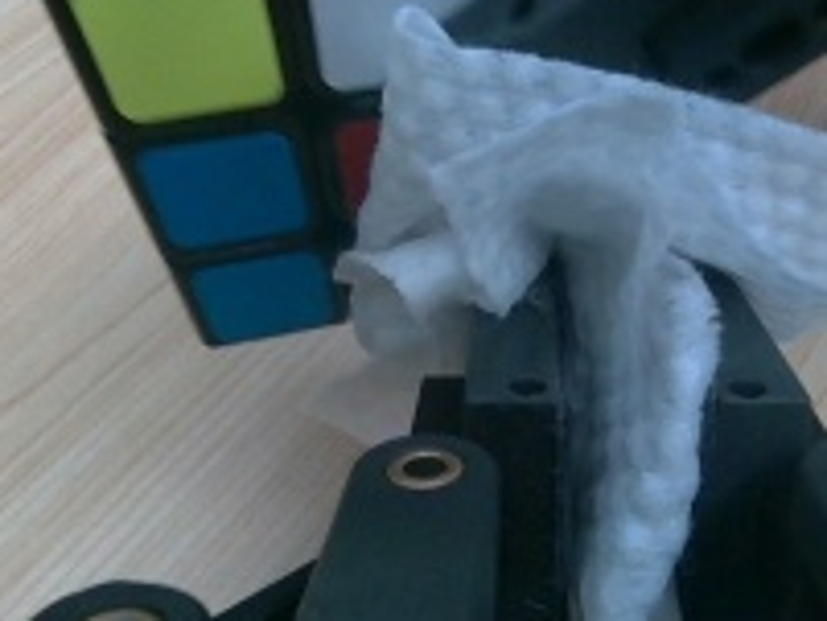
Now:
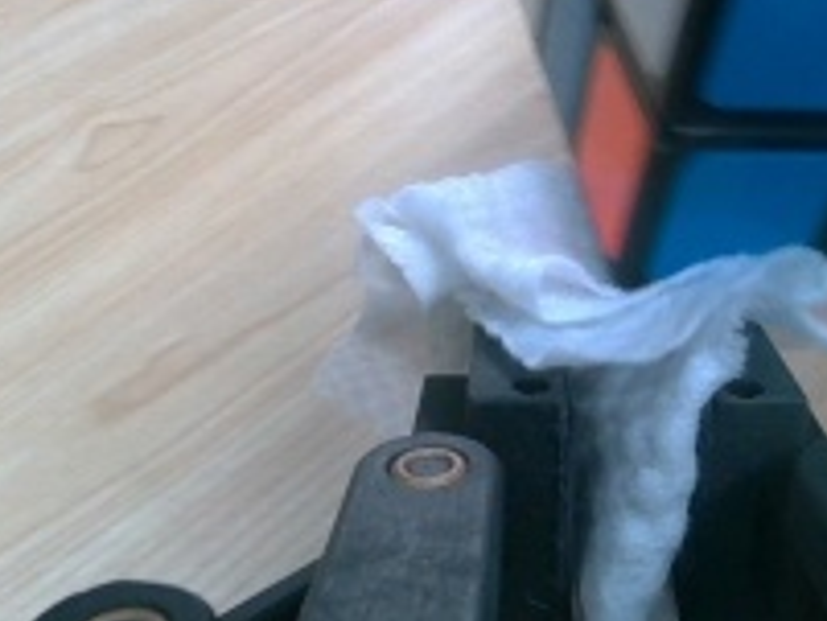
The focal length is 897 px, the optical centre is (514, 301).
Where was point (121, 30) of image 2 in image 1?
out of view
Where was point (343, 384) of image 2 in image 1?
[87, 455]
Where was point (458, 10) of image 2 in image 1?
hidden
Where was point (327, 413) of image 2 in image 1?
[78, 486]
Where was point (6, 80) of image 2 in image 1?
out of view
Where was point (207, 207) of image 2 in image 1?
out of view
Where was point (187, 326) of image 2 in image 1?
out of view
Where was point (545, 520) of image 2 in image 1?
on the gripper
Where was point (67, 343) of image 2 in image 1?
out of view
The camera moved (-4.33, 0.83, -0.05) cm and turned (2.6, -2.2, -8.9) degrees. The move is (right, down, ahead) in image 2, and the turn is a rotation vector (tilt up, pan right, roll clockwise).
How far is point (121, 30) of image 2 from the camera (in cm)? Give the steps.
In image 1: out of view, so can't triangulate
Estimated depth ~ 21.9 cm
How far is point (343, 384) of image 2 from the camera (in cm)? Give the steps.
In image 1: (87, 455)
Lens distortion: small
Corrected for the turn = (87, 455) rotated by (-2.6, 2.2, 8.9) degrees = (104, 429)
Disparity in x = 104 - 343 = -239 px
Pixels from centre = 104 - 514 = -410 px
Depth = (focal length * move right - pixels from centre * move ahead) / disparity = (897 * (-4.33) - (-410) * (-0.05)) / (-239) = (-3884.01 - 20.5) / (-239) = -3904.51 / (-239) = 16.3 cm
